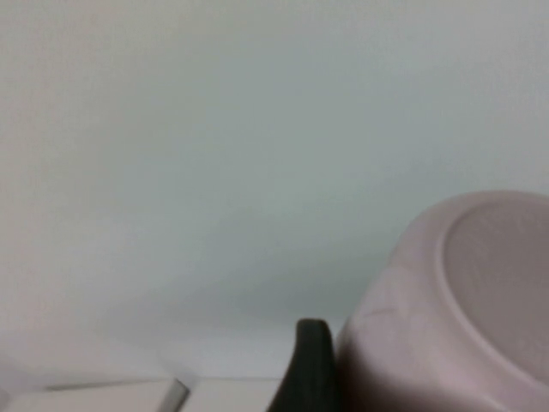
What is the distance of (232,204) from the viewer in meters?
0.40

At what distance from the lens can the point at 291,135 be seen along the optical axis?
14.22 inches

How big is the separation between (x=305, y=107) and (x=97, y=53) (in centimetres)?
14.7

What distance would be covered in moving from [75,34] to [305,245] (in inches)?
8.78

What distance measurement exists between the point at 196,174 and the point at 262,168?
5.2 centimetres

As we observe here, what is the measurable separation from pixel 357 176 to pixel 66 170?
8.96 inches

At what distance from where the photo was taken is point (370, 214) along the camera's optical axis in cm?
38.3

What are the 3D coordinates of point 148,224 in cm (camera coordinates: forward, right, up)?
(43.2, -9.9, -1.0)

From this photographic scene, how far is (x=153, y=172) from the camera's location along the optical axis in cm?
39.7

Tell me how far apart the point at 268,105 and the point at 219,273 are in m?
0.17

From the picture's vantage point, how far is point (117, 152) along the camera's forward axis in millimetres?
393

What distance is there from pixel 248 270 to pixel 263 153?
116 millimetres

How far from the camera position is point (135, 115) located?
1.229ft

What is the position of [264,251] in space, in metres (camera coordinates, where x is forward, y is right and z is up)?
(0.421, -0.002, -0.033)

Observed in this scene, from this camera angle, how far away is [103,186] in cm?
41.5

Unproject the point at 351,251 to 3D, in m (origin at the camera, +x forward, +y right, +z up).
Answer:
(0.404, 0.065, -0.031)

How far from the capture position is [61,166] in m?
0.41

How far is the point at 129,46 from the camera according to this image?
0.35 m
